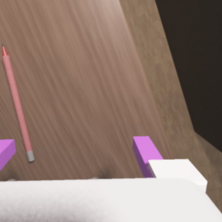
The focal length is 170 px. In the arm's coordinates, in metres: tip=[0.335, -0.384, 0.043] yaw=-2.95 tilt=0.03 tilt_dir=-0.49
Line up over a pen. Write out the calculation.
Pen: pixel (17, 104)
Where the gripper would land: (83, 113)
Gap right in the image: about -0.076 m
Gap up in the image: about 0.014 m
Image right, in the arm's axes = (cos(yaw), sin(yaw)) = (cos(-2.95), sin(-2.95)) = (-0.982, -0.190)
Image up, in the arm's axes = (-sin(yaw), cos(yaw)) = (0.190, -0.982)
Move = gap right * image right + gap up * image up = -0.076 * (-0.982, -0.190) + 0.014 * (0.190, -0.982) = (0.077, 0.001) m
New position = tip + move = (0.335, -0.384) + (0.077, 0.001) = (0.412, -0.383) m
Distance to move = sqrt(0.077^2 + 0.001^2) = 0.077 m
Lined up before the move (within 0.02 m)? 0.077 >= 0.02, so no
